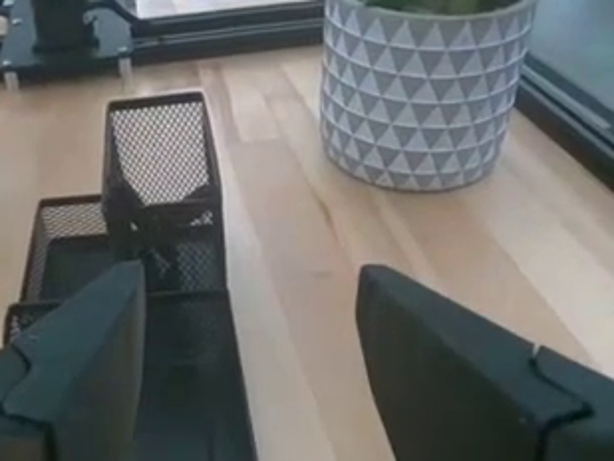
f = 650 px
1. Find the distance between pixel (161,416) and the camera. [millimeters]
304 mm
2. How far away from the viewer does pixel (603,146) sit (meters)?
0.481 m
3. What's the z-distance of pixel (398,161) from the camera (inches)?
17.2 in
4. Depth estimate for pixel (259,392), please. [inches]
12.6 in
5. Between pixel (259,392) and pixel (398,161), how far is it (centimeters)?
18.9 cm
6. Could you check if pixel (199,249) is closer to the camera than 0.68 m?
Yes
